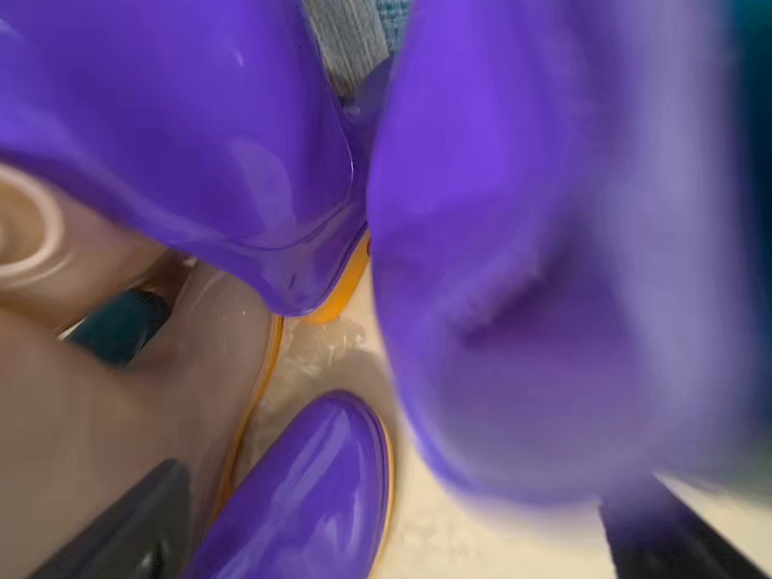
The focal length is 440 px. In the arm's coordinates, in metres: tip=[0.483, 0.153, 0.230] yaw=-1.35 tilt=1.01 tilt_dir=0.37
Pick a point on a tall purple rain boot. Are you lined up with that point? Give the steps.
Tall purple rain boot: pixel (277, 574)
Spot straight below the gripper: (476, 509)
Error right in the picture ~ -0.104 m
Error up in the picture ~ -0.029 m
Picture right, in the arm's axes = (cos(yaw), sin(yaw)) = (cos(-1.35), sin(-1.35)) = (0.219, -0.976)
Picture up, in the arm's axes = (-sin(yaw), cos(yaw)) = (0.976, 0.219)
Move = error right * picture right + error up * picture up = -0.104 * (0.219, -0.976) + (-0.029) * (0.976, 0.219) = (-0.051, 0.095) m
Goal = tip + move = (0.483, 0.153) + (-0.051, 0.095) = (0.432, 0.248) m
Length of the move = sqrt((-0.051)**2 + 0.095**2) = 0.108 m
Lined up (within 0.02 m)? 0.108 >= 0.02, so no
